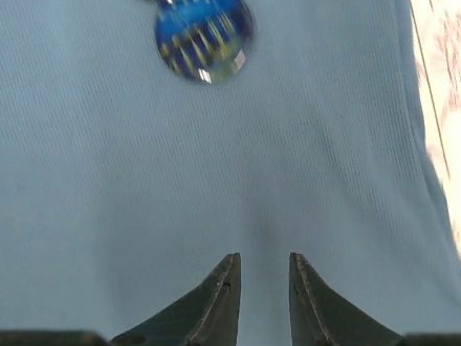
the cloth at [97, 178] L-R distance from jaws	8 centimetres left
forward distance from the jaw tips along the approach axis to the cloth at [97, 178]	5 centimetres
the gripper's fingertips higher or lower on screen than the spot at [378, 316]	higher
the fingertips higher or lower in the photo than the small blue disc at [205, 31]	lower
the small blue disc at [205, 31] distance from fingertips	11 centimetres
